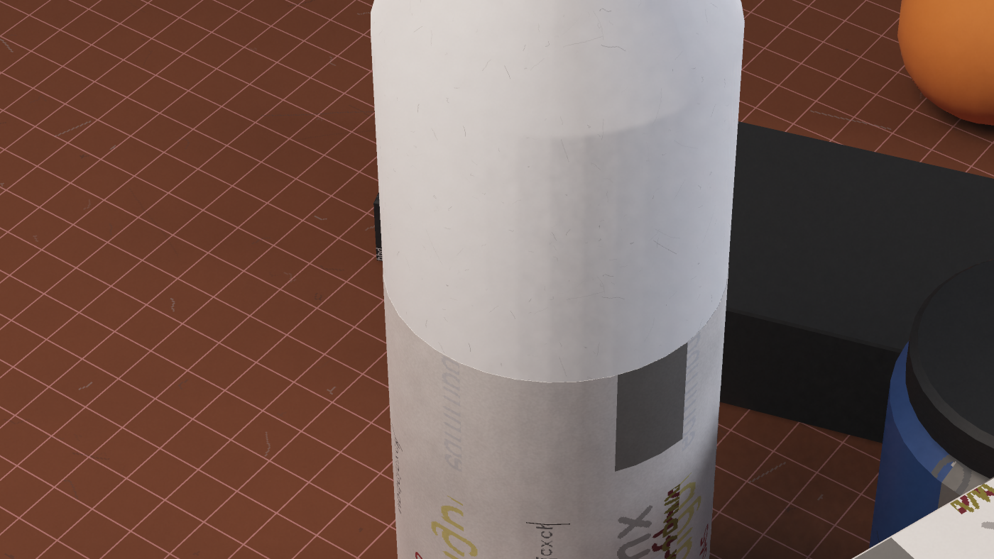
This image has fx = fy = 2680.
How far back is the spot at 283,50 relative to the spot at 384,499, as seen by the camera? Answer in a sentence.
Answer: Depth-wise, the spot at 283,50 exceeds the spot at 384,499 by 167 mm.
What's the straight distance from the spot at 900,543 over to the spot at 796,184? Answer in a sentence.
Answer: A straight line from the spot at 900,543 to the spot at 796,184 would be 330 mm long.
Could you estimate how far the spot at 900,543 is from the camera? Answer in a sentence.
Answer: Relative to the camera, the spot at 900,543 sits at a depth of 558 mm.
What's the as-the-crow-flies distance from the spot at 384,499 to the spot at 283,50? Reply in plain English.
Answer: Straight-line distance, the spot at 384,499 to the spot at 283,50: 232 mm.
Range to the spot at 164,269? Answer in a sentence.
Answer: The distance from the camera to the spot at 164,269 is 911 mm.
